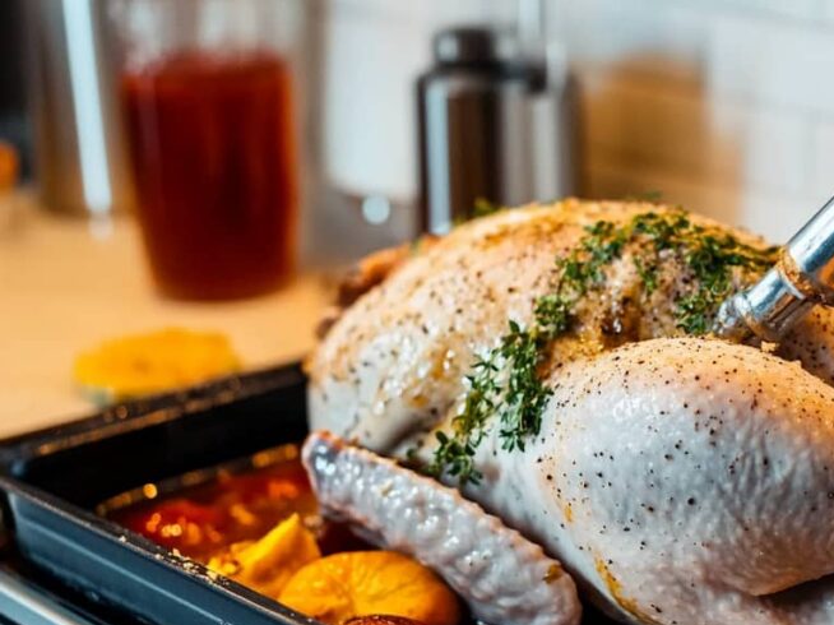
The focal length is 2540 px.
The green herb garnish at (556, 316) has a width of 66 mm.
